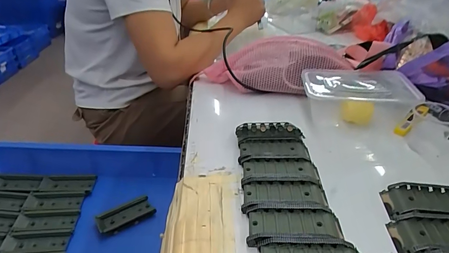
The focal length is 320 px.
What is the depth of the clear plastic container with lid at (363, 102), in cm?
52.4
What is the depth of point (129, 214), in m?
0.56
